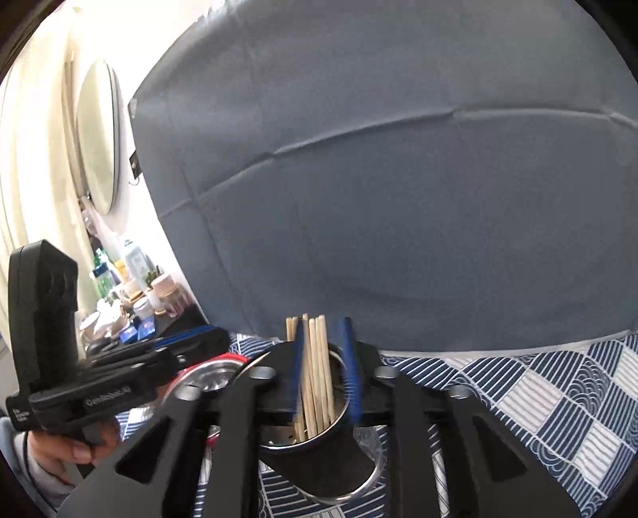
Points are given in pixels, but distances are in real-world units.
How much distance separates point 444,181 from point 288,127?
0.180 metres

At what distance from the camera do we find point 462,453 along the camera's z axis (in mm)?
44

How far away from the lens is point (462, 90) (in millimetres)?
155

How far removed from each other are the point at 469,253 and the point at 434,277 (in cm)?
5.2

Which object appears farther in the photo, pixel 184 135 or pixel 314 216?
pixel 184 135

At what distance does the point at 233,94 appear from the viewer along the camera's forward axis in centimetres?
25.5

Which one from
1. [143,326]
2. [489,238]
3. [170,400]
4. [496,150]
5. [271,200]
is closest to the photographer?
[170,400]

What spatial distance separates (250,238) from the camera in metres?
0.363

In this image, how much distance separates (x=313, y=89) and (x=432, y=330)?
334mm

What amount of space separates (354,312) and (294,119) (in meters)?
0.267

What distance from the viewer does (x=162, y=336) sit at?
480 mm

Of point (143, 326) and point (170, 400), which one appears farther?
point (143, 326)

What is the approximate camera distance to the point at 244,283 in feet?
1.398

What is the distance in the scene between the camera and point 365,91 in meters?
0.197

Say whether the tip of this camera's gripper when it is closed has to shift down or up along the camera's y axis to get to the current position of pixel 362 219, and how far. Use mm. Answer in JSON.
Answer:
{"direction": "up", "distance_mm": 88}

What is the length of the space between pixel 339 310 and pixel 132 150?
0.601 meters

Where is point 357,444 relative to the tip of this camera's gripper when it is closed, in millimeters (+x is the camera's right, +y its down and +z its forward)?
(26, 89, 8)

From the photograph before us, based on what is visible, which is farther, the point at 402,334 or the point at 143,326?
the point at 143,326

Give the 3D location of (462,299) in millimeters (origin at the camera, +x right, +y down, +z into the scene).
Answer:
(175, 41, 261)

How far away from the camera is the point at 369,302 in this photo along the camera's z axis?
1.064 ft

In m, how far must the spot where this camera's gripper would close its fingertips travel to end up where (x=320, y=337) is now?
0.059

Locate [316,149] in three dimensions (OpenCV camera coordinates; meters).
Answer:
(-0.002, -0.128, 0.250)

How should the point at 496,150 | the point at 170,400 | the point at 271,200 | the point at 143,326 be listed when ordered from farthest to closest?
1. the point at 143,326
2. the point at 271,200
3. the point at 496,150
4. the point at 170,400

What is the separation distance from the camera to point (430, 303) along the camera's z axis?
28.4cm

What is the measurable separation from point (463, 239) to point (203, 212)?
0.392 meters

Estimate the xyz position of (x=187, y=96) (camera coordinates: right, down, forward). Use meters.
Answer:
(-0.213, -0.274, 0.285)

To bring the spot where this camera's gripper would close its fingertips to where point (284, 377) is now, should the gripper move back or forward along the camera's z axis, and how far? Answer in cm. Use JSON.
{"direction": "back", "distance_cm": 4.5}
